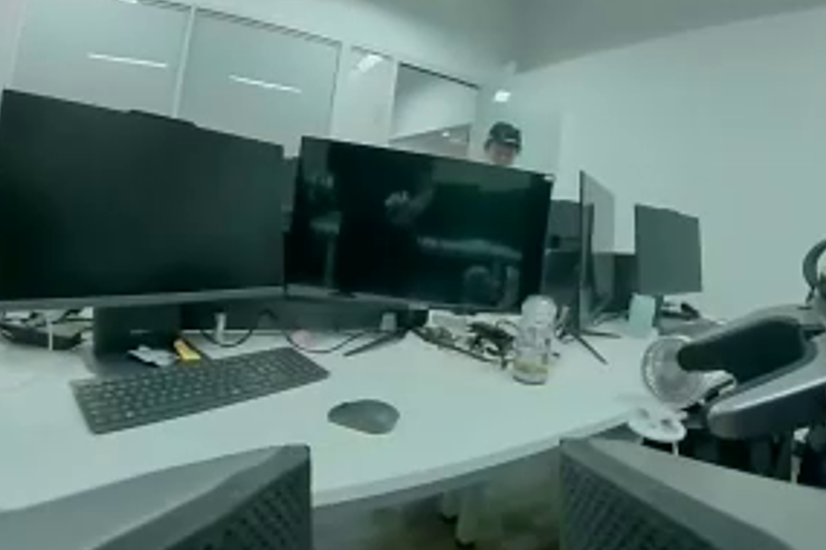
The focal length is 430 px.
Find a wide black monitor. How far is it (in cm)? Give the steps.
Location: (395, 227)
Edge pixels: (295, 211), (542, 247)
Span in the image = sqrt((542 - 295)^2 + (247 - 211)^2) = 250 px
Real span ≈ 60.2 cm
Depth = focal length * real span / span in the image = 430 * 60.2 / 250 = 103.5 cm
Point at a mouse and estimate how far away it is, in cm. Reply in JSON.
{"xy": [369, 418], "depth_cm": 62.5}
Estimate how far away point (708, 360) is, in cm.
30.5
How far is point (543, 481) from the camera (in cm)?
174.0
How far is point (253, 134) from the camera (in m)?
3.147
